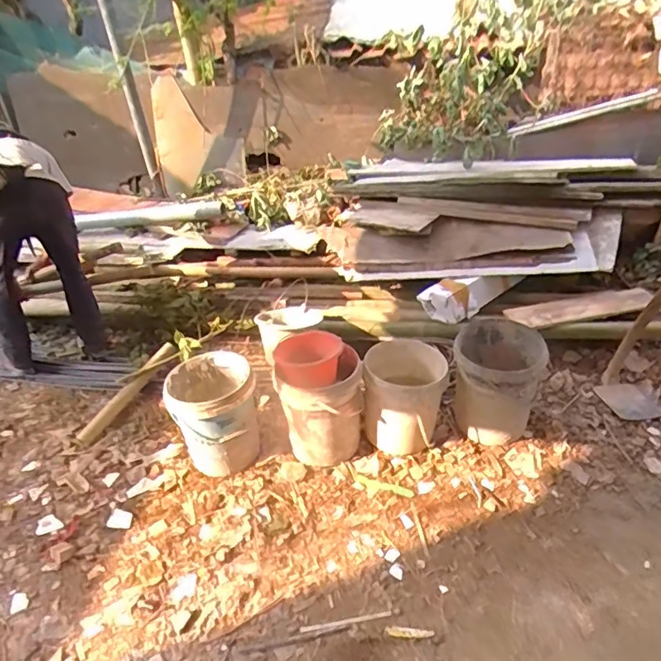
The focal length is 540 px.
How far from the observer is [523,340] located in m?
2.026

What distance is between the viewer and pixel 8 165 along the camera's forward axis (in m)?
2.033

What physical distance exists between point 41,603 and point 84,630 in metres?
0.179

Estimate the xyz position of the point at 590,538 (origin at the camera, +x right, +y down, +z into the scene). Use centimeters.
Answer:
(78.5, 63.0, 164.3)

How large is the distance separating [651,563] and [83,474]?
1.881m

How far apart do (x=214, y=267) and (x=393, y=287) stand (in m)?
0.954

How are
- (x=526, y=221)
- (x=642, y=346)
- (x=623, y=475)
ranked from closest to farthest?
(x=623, y=475)
(x=642, y=346)
(x=526, y=221)

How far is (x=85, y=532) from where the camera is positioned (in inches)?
70.42

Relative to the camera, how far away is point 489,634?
1.439m

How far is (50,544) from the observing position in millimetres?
1755

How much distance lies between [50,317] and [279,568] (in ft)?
5.742

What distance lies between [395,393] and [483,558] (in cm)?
56.1

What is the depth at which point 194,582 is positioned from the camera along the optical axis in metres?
1.618

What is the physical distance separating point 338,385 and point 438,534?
56.5cm

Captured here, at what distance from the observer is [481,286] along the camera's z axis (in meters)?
2.470

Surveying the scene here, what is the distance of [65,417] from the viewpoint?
7.270 feet

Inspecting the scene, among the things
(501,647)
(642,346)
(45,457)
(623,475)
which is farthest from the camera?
(642,346)

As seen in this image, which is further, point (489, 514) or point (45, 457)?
point (45, 457)

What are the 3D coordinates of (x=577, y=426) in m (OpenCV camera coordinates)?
(0.911, 0.356, 2.003)

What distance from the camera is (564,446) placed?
76.42 inches

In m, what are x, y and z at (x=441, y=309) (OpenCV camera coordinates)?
(0.490, -0.093, 2.389)

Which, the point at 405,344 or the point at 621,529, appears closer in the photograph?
the point at 621,529

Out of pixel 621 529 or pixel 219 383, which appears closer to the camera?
pixel 621 529
